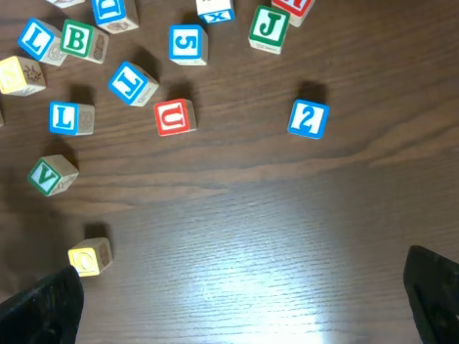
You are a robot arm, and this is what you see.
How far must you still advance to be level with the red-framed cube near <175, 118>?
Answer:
21.2 centimeters from the fingertips.
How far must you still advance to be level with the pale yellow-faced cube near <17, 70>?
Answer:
24.8 centimeters from the fingertips.
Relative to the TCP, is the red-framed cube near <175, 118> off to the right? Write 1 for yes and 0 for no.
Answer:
0
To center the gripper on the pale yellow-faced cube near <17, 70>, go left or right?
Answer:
I'm going with left.
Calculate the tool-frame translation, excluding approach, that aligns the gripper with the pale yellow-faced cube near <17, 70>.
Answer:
Shift 21.4 centimeters left and 2.8 centimeters up.
